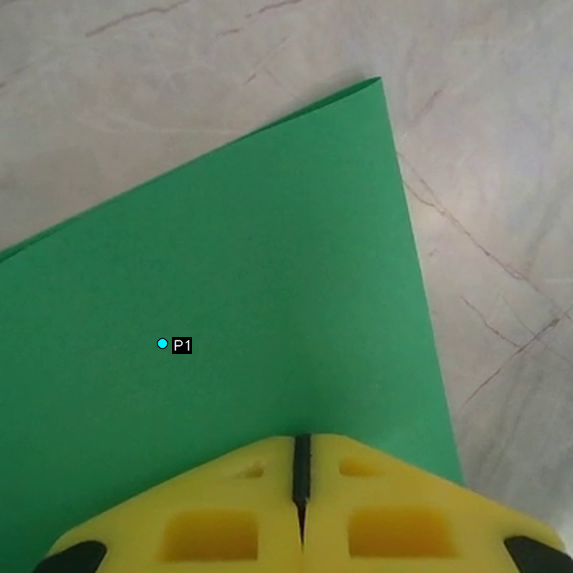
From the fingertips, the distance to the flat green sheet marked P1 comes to 34 millimeters.
